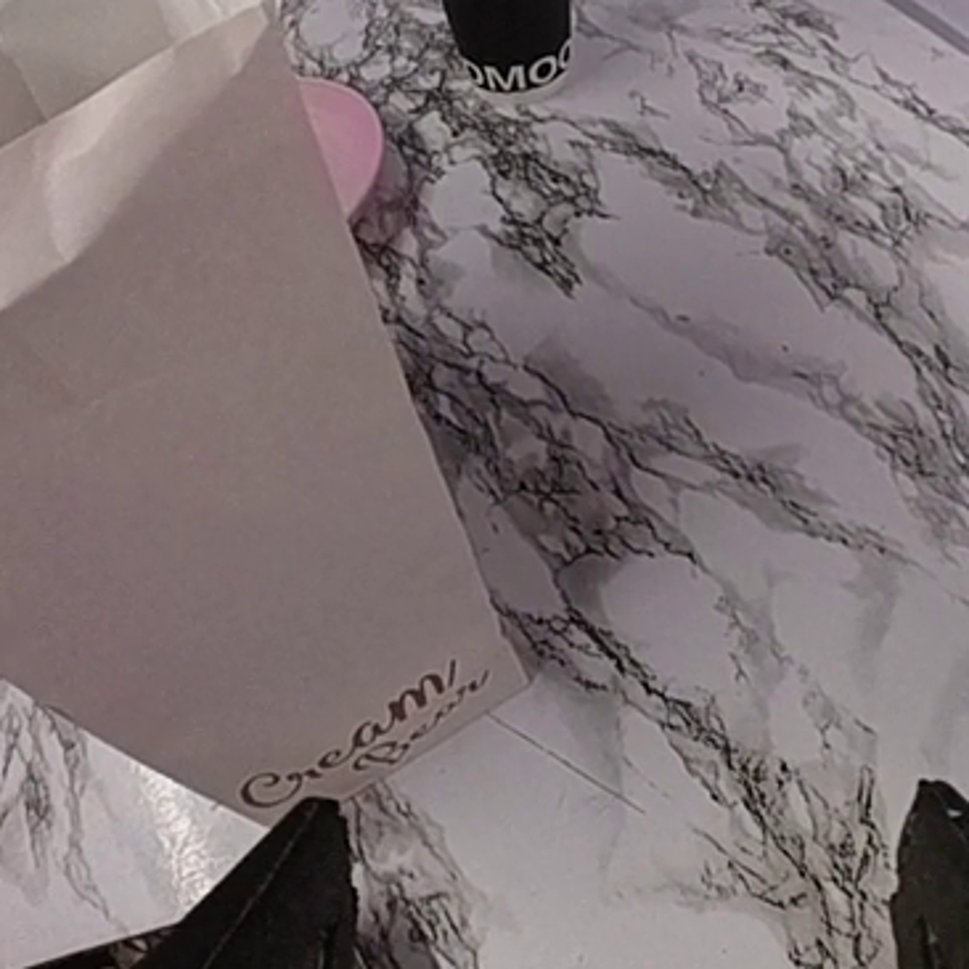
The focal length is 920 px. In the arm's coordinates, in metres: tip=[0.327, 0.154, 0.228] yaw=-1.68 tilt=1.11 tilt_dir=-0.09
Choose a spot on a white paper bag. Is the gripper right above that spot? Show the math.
White paper bag: at (104, 424)
Spot straight below the gripper: (647, 938)
Gap right in the image ≈ -0.087 m
Gap up in the image ≈ 0.063 m
Image right, in the arm's axes = (cos(yaw), sin(yaw)) = (cos(-1.68), sin(-1.68)) = (-0.109, -0.994)
Image up, in the arm's axes = (-sin(yaw), cos(yaw)) = (0.994, -0.109)
Move = gap right * image right + gap up * image up = -0.087 * (-0.109, -0.994) + 0.063 * (0.994, -0.109) = (0.072, 0.080) m
New position = tip + move = (0.327, 0.154) + (0.072, 0.080) = (0.399, 0.234) m
Length of the move = sqrt(0.072^2 + 0.080^2) = 0.108 m
Lined up (within 0.02 m)? 0.108 >= 0.02, so no
